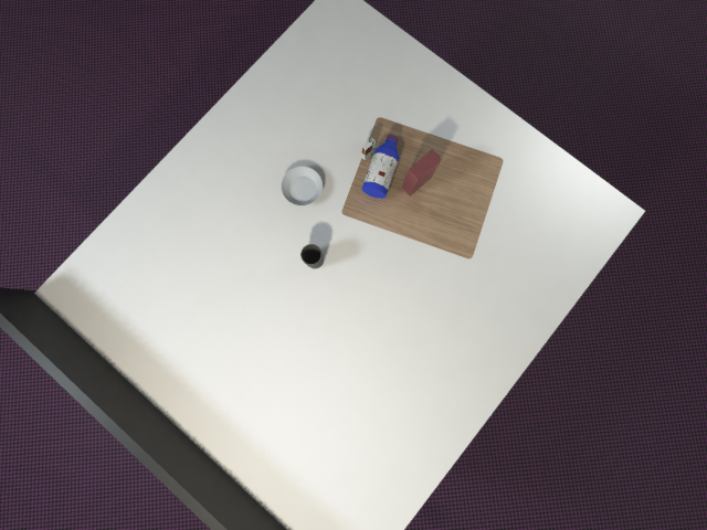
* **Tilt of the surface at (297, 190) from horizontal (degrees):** 0°
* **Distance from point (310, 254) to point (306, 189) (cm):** 17.2 centimeters
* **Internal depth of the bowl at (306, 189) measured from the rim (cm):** 2.0 centimeters
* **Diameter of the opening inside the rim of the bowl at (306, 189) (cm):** 10.2 centimeters
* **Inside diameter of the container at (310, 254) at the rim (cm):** 4.5 centimeters
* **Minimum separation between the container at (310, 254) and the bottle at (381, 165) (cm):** 18.8 centimeters
